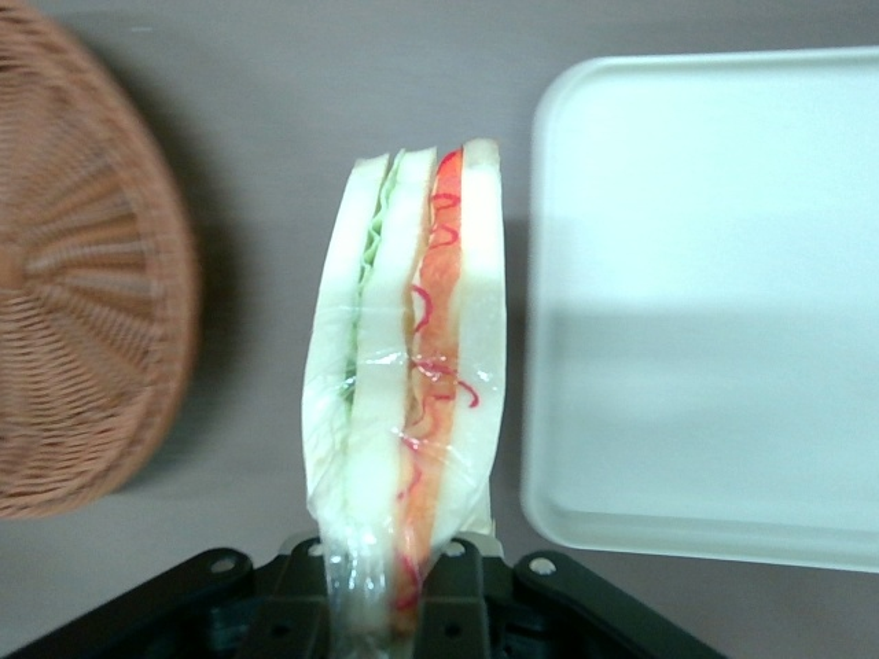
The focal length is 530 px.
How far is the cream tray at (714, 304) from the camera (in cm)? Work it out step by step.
True size ≈ 27.2 cm
Edge pixels: (700, 55), (700, 556)
Size in the image = 556 - 55 = 501 px
Distance = focal length · true size / size in the image = 530 · 27.2 / 501 = 28.8 cm
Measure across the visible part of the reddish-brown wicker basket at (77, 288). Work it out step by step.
True size ≈ 22.4 cm
Edge pixels: (100, 65), (100, 496)
Size in the image = 496 - 65 = 431 px
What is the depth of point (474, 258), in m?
0.137
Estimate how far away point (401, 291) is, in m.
0.132
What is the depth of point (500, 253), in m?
0.140
